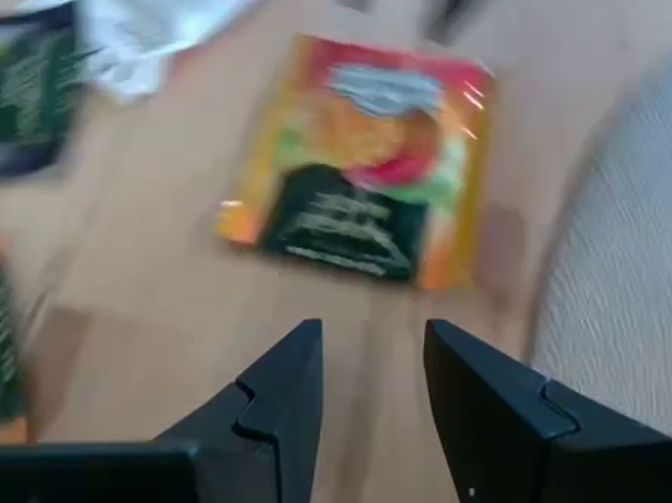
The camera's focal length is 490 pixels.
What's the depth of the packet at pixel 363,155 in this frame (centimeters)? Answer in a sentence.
From where the picture was taken, the packet at pixel 363,155 is about 13.7 cm away.
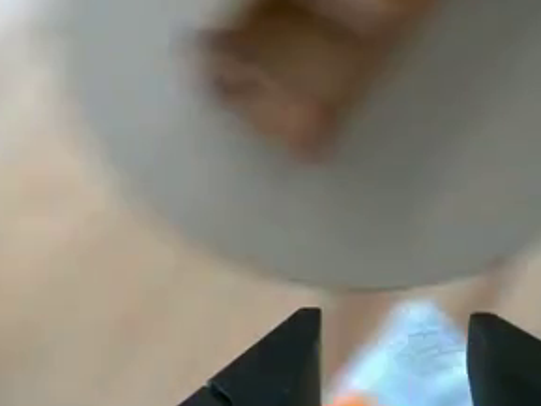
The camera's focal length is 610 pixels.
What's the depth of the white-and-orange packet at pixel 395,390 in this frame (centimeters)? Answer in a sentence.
From where the picture was taken, the white-and-orange packet at pixel 395,390 is about 30.4 cm away.
